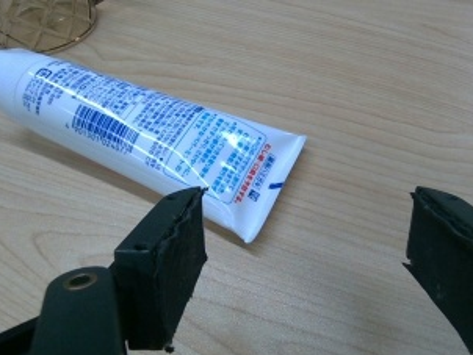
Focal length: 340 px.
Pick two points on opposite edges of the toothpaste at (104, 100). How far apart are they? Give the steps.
True span ≈ 15.0 cm
Opposite edges: (6, 50), (280, 192)
Span in the image = √((280 − 6)² + (192 − 50)²) = 309 px
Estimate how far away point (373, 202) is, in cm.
15.6
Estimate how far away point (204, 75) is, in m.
0.21
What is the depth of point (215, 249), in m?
0.15
